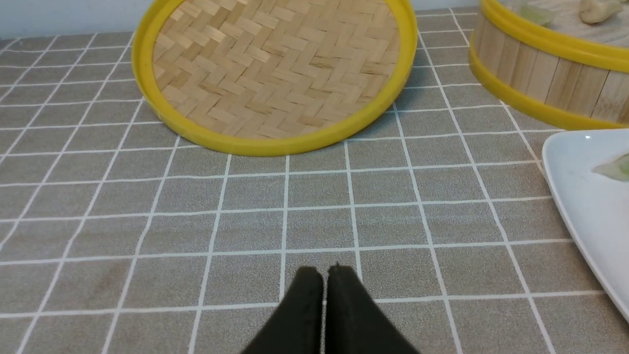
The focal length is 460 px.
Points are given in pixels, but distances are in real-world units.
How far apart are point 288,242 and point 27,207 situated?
0.644 ft

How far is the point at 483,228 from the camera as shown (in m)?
0.307

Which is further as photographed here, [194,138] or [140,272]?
[194,138]

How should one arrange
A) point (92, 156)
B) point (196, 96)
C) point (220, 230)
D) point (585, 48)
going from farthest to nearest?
point (196, 96), point (92, 156), point (585, 48), point (220, 230)

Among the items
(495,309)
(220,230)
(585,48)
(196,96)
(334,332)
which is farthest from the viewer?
(196,96)

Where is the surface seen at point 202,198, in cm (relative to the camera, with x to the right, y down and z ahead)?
(-8.2, 1.5, 34.0)

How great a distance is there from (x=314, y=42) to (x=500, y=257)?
27.3cm

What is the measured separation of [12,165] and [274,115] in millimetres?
216

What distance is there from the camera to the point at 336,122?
388 millimetres

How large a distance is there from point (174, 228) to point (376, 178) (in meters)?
0.149

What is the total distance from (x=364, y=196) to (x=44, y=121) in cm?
30.4

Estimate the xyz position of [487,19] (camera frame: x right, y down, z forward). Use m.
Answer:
(0.154, -0.140, 0.418)

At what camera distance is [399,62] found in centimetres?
41.2

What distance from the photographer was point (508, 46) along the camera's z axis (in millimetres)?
394

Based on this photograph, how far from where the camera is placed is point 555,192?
295 millimetres

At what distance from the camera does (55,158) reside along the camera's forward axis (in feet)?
1.260

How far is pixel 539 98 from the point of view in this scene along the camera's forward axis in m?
0.387

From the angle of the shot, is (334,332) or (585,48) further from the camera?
(585,48)

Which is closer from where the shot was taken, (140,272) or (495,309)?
(495,309)

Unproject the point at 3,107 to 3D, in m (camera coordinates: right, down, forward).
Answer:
(-0.299, -0.066, 0.450)

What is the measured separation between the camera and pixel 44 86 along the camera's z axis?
1.568 feet

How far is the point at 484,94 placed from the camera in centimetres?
42.8

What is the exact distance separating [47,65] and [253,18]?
0.235 meters
